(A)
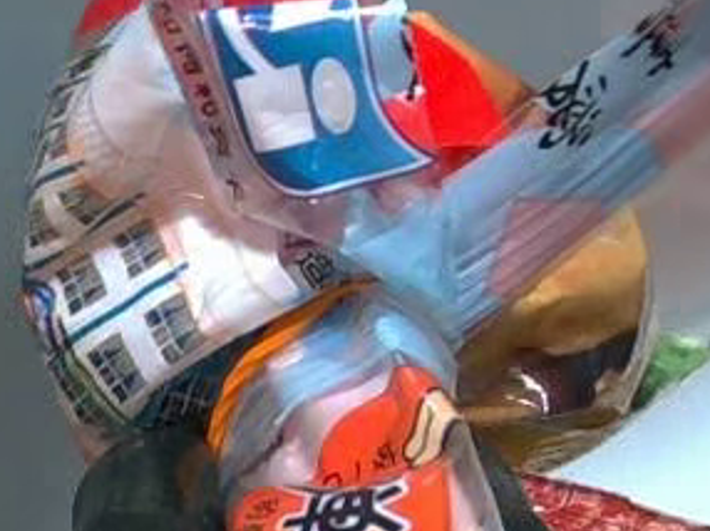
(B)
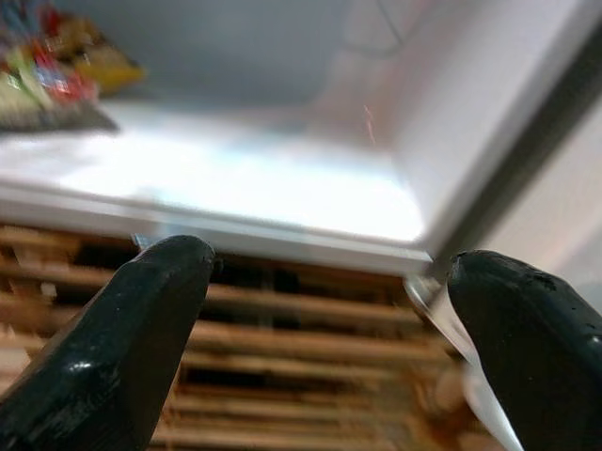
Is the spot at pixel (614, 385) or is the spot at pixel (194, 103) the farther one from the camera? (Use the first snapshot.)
spot at pixel (614, 385)
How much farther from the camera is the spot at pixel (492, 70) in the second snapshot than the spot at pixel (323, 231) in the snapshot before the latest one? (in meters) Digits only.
0.135
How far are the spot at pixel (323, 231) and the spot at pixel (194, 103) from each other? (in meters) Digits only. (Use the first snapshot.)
0.014
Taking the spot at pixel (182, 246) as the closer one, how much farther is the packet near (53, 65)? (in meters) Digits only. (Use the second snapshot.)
0.161
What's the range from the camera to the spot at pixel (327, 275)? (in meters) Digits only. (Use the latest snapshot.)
0.259
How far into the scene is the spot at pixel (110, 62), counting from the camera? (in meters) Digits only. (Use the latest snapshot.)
0.279
